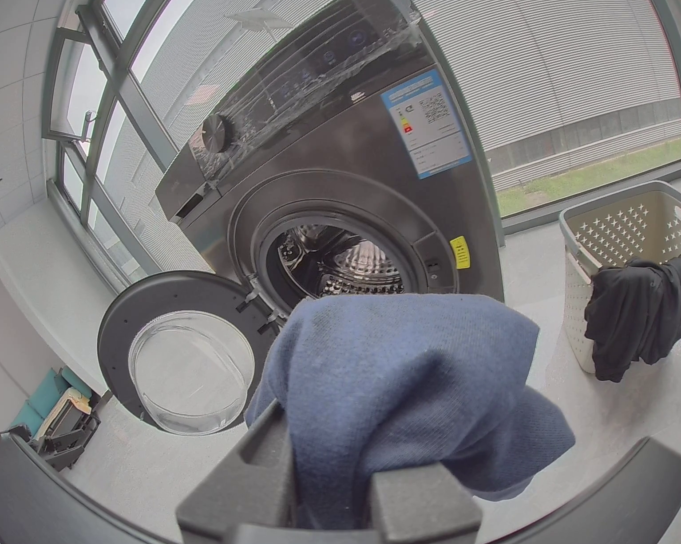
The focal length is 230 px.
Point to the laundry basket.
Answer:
(634, 225)

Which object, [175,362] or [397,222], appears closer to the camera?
[397,222]

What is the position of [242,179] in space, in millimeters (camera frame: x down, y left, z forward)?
(-148, 155, 330)

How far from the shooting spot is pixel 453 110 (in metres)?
0.200

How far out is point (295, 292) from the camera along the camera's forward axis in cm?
56.5

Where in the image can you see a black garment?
[639, 318]

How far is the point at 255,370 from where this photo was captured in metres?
0.533

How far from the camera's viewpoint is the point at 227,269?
1.674ft

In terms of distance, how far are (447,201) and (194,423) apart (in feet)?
2.218

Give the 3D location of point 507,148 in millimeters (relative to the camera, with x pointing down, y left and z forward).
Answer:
(-512, -723, 785)

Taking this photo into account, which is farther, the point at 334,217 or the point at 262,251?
the point at 262,251

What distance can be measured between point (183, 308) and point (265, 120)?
40.3cm

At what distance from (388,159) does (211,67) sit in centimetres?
128.8

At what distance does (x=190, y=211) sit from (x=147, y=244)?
2.393 m

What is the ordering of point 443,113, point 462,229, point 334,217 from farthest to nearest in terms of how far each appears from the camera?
1. point 334,217
2. point 462,229
3. point 443,113

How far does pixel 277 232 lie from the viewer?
0.388m

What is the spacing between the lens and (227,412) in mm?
448

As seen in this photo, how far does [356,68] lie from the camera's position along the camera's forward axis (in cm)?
19.1

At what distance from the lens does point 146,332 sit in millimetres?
384
